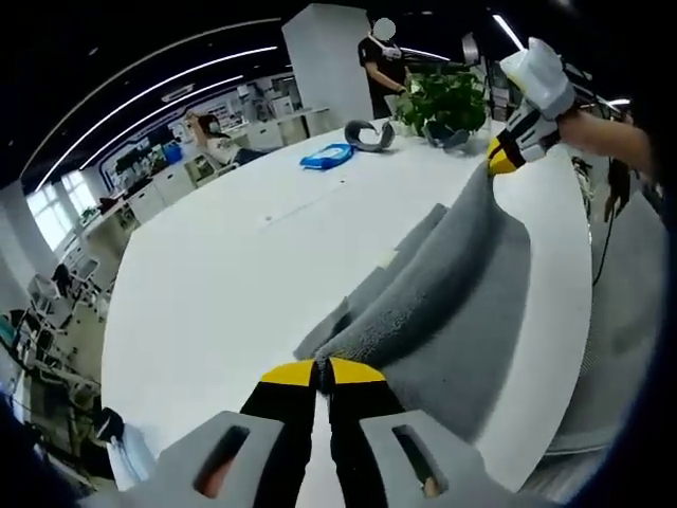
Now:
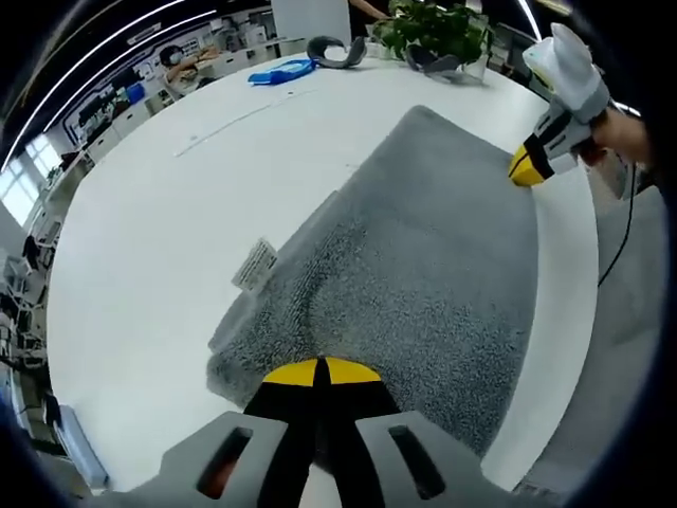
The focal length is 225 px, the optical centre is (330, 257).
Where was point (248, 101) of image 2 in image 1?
[302, 184]
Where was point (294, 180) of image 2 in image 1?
[367, 260]
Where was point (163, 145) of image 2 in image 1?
[233, 218]
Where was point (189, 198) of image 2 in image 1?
[284, 270]
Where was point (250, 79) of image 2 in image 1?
[301, 163]
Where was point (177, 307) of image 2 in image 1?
[291, 347]
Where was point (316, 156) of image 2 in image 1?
[379, 241]
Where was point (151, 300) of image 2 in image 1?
[263, 342]
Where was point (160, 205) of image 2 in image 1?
[253, 273]
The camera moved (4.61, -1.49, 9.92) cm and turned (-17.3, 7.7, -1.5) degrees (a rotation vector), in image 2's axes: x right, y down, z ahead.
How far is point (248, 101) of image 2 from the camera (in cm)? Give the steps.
Same point in image 1: (302, 184)
Lens distortion: too large to triangulate
Depth by eye: about 35.8 cm
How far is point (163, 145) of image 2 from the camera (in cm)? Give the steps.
Same point in image 1: (233, 218)
Lens distortion: too large to triangulate
Depth by eye: about 31.7 cm
